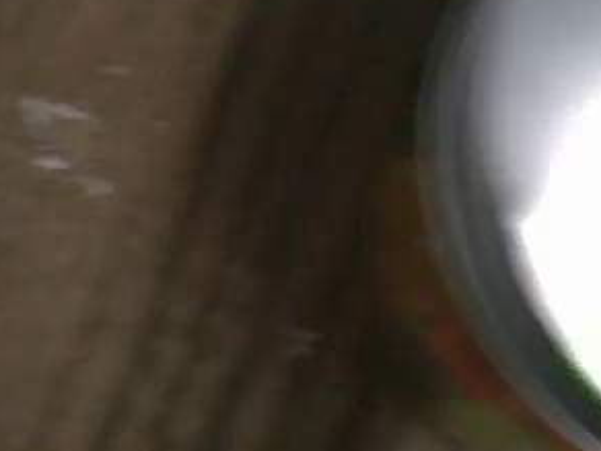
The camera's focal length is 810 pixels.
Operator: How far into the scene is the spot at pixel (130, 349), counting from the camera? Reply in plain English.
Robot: 0.142 metres, roughly.
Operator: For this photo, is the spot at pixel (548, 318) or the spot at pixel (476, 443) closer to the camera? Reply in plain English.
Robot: The spot at pixel (548, 318), it seems.
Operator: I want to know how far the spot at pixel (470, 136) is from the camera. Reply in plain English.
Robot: Roughly 0.087 metres.
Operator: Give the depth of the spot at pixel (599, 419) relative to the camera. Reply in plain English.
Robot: The camera is 0.082 metres from the spot at pixel (599, 419).
